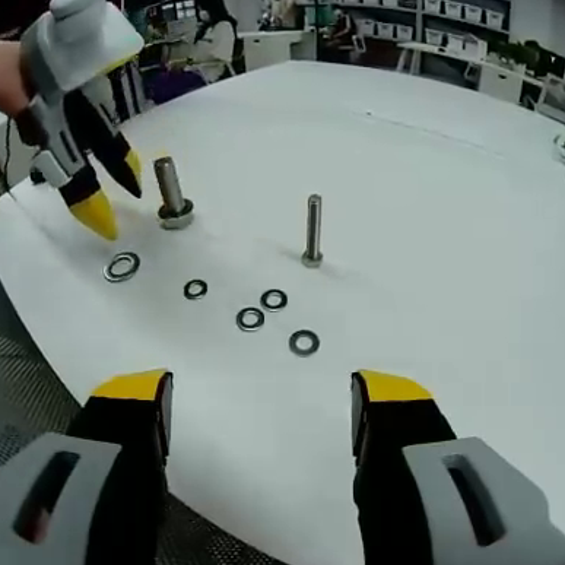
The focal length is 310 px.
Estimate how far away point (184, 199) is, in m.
0.30
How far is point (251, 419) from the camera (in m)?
0.15
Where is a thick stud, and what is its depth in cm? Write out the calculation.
Position in the image: (171, 196)
Edge pixels: (170, 157), (177, 229)
Size in the image = √((177 - 170)² + (229 - 157)²) = 72 px
True size ≈ 6.8 cm
Distance from the camera = focal length · true size / size in the image = 310 · 6.8 / 72 = 29.3 cm
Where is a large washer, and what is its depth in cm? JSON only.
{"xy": [123, 267], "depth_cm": 26.0}
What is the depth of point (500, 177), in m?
0.32
